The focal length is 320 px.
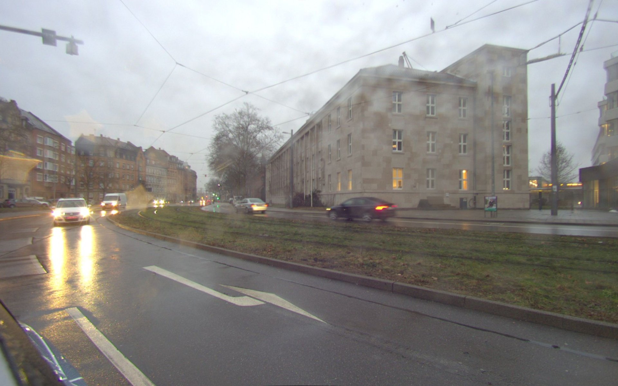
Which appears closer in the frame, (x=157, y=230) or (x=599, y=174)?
(x=157, y=230)

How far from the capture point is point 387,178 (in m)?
29.6

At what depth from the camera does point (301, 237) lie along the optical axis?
37.3 feet

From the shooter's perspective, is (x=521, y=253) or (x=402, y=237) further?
(x=402, y=237)

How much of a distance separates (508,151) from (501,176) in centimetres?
422

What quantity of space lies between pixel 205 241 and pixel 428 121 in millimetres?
26698

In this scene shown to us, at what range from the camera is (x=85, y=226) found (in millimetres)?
18179

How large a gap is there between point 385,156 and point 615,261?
76.9 ft

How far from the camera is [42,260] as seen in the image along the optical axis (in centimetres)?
791

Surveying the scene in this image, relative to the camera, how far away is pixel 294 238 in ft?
36.0

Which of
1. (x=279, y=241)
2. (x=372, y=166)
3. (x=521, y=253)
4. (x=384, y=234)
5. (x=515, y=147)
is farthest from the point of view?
(x=515, y=147)

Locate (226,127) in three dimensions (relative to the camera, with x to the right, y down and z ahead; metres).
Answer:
(-13.44, -10.86, 55.67)

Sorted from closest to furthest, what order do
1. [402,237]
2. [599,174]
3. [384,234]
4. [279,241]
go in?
[279,241] < [402,237] < [384,234] < [599,174]

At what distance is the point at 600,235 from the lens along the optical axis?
34.6 ft

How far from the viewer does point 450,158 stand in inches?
1229

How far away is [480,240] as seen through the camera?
1014 cm

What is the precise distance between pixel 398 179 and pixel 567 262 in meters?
23.8

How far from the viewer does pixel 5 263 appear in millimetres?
7628

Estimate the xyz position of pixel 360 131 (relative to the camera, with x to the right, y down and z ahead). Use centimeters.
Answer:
(514, -539, 2941)

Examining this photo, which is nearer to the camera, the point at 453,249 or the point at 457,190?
the point at 453,249

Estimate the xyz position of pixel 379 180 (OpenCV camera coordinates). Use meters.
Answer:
(6.87, -0.98, 29.40)

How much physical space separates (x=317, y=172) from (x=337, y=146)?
28.8ft

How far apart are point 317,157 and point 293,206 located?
9830 mm
